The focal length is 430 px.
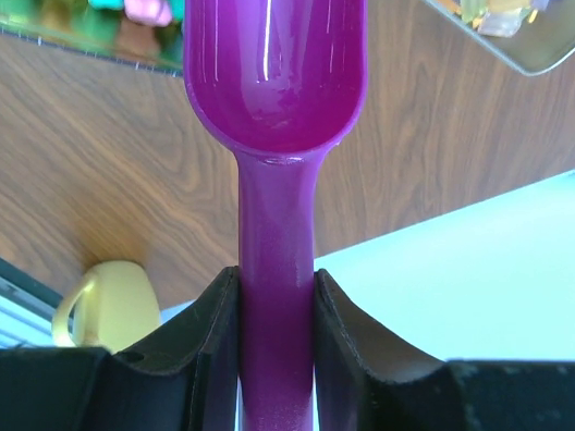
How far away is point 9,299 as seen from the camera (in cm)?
41.0

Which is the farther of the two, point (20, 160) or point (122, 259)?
point (122, 259)

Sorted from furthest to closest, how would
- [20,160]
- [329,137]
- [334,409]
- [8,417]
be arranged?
[20,160] > [329,137] > [334,409] > [8,417]

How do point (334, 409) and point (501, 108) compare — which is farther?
point (501, 108)

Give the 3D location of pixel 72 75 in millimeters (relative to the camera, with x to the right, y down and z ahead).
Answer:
(-126, -82, 248)

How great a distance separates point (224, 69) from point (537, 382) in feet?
0.338

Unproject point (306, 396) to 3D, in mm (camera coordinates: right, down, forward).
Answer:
(5, 52, 122)

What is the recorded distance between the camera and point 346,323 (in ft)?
0.302

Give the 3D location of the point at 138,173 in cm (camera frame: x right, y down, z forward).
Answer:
(-11.4, -3.2, 32.7)

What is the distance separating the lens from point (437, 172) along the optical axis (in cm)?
45.0

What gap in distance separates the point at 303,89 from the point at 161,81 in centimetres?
18.1

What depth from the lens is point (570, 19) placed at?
27.4 centimetres

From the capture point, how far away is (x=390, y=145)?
39.0cm

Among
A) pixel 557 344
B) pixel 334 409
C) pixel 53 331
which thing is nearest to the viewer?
pixel 334 409

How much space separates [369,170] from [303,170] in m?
0.311

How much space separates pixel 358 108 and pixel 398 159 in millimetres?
312

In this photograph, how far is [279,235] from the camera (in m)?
0.115

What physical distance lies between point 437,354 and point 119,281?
36.6cm

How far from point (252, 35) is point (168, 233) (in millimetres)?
311

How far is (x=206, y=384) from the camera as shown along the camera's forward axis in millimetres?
67

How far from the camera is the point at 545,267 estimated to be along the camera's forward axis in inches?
21.42

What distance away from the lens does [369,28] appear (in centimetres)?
28.3
